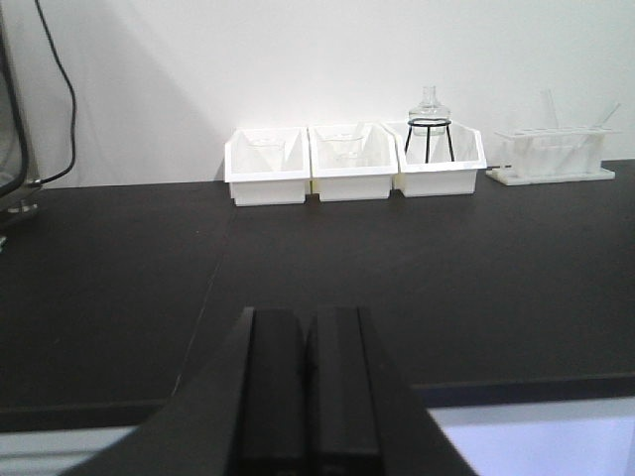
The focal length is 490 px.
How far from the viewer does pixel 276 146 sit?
103.9 cm

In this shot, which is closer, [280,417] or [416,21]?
[280,417]

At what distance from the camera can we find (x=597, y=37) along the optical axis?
40.47 inches

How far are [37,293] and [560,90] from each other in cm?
105.5

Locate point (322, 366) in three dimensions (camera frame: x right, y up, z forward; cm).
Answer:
(0.3, -2.8, 9.2)

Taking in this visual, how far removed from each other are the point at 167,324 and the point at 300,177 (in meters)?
0.420

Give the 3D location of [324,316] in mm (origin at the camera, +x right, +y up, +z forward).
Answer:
(4, -22, 108)

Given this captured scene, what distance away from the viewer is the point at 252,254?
26.75 inches

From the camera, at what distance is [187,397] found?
0.272ft

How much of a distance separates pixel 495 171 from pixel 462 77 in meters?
0.213

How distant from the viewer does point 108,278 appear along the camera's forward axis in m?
0.628

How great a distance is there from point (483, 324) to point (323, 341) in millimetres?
430

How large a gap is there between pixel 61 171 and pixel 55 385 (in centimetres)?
76.3

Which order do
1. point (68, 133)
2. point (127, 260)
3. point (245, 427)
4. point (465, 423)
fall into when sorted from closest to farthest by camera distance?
point (245, 427) < point (465, 423) < point (127, 260) < point (68, 133)

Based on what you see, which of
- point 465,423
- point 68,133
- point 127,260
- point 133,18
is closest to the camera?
point 465,423

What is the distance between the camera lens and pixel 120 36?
0.990 metres

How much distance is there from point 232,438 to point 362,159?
2.995 feet

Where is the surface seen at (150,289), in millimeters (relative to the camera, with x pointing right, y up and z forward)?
(-188, -89, 594)

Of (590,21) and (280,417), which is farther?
(590,21)

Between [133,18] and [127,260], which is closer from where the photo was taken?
[127,260]

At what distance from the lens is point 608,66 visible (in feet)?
3.444

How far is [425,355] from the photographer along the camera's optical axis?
442mm

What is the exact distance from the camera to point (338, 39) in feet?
3.306
